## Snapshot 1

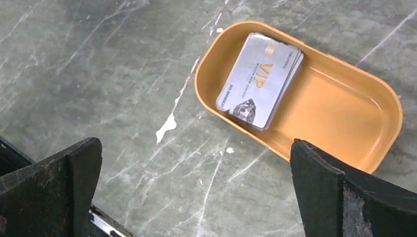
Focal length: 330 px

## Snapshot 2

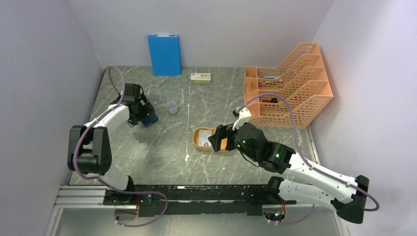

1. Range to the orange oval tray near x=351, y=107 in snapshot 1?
Depth: 0.320 m.
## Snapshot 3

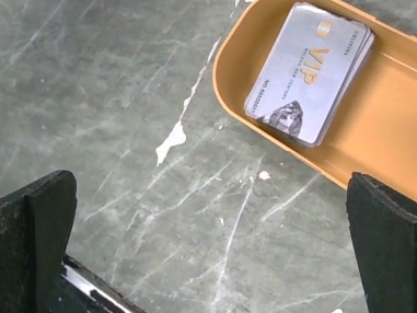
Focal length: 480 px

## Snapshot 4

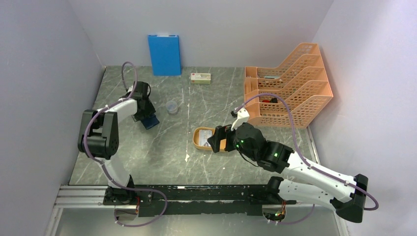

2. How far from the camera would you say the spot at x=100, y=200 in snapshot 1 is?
0.403 m or so.
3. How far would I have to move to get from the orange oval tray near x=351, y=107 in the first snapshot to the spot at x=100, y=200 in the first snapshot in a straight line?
0.301 m or so.
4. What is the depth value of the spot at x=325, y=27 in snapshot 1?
0.347 m or so.
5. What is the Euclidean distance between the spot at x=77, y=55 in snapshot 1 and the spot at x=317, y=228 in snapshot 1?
Close to 0.431 m.
